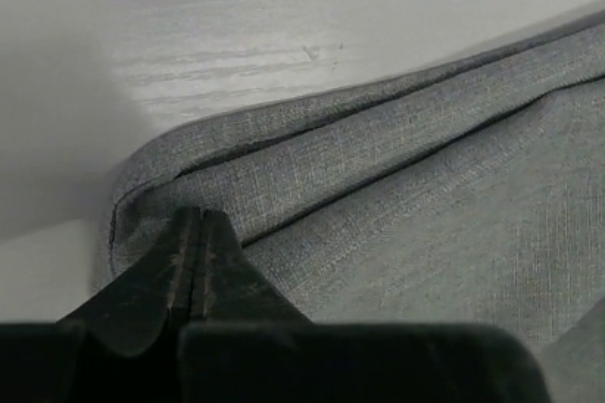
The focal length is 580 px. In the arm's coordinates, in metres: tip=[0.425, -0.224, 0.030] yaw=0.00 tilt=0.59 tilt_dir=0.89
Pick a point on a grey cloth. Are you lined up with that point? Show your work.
Grey cloth: at (493, 186)
Going straight down, the gripper lands at: (184, 195)
Gap right in the picture ≈ 0.104 m
Gap up in the picture ≈ -0.013 m
Picture right, in the arm's axes = (cos(yaw), sin(yaw)) = (cos(0.00), sin(0.00)) = (1.000, 0.000)
Picture up, in the arm's axes = (-sin(yaw), cos(yaw)) = (0.000, 1.000)
Move = gap right × picture right + gap up × picture up = 0.104 × (1.000, 0.000) + (-0.013) × (0.000, 1.000) = (0.104, -0.013) m
Goal = tip + move = (0.425, -0.224) + (0.104, -0.013) = (0.529, -0.237) m
Distance to move = √(0.104² + (-0.013)²) = 0.105 m
Lined up (within 0.02 m)? 0.105 ≥ 0.02, so no
